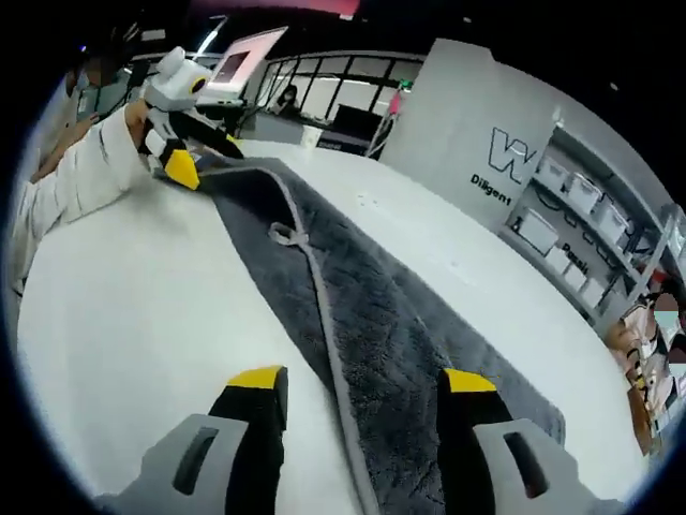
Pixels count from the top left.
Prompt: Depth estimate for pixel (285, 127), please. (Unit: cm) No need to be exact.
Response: 215 centimeters

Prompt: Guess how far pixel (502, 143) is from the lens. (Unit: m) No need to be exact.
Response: 1.83 meters

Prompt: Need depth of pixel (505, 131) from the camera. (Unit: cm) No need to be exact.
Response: 176 centimeters

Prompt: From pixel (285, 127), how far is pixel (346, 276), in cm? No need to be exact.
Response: 265 centimeters

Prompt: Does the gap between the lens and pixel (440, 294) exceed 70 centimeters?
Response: No

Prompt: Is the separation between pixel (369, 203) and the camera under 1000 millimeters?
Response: Yes

